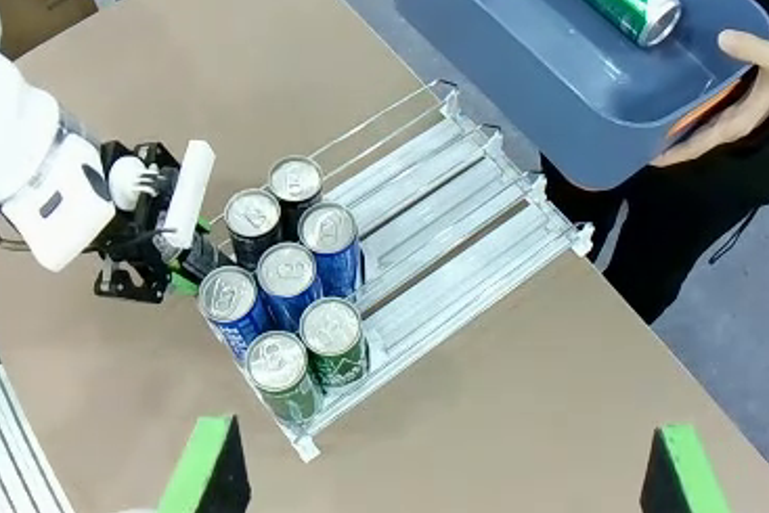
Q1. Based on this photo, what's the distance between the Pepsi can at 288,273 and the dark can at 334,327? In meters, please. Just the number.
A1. 0.064

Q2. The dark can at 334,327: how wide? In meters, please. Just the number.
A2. 0.045

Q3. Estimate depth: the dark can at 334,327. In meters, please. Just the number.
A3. 0.619

